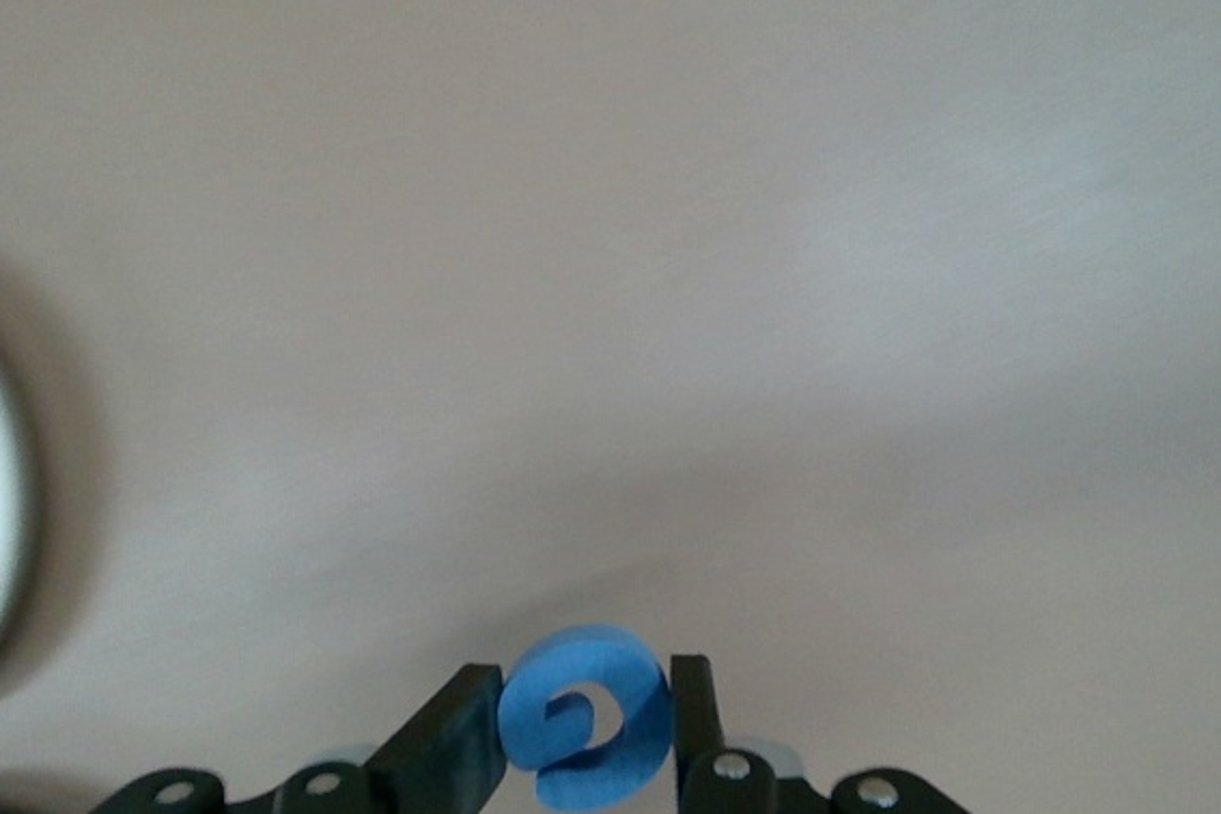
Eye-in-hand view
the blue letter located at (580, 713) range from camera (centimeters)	15.6
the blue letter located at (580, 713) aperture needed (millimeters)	32
